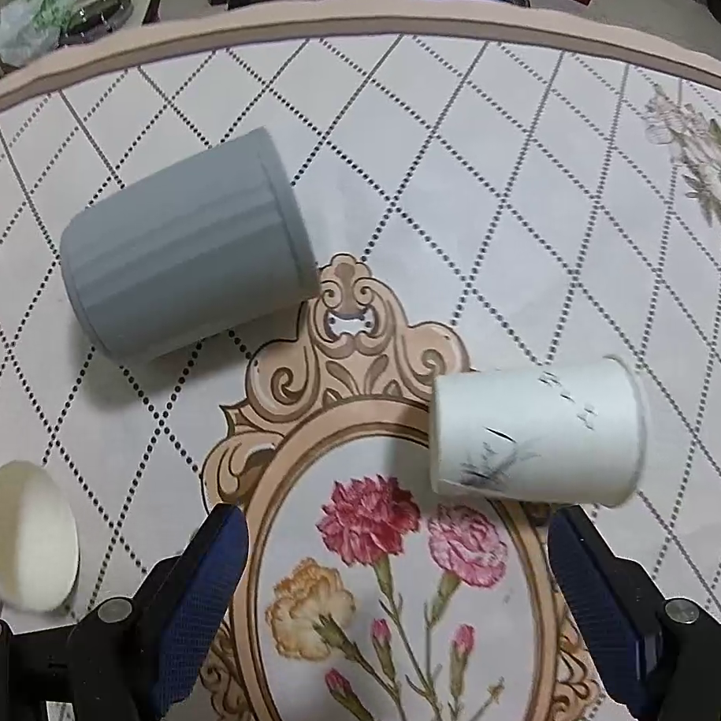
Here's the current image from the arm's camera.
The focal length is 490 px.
Spin the picture half a turn in its own plane. Which side of the grey cup at <201, 248> is the white cup at <529, 433> on then, left or right?
left
Is a small rightward camera yaw a good way to centre the white cup at <529, 433>?
yes
Mirror this picture across its horizontal midline: is the grey cup at <201, 248> now right or left of centre?
left
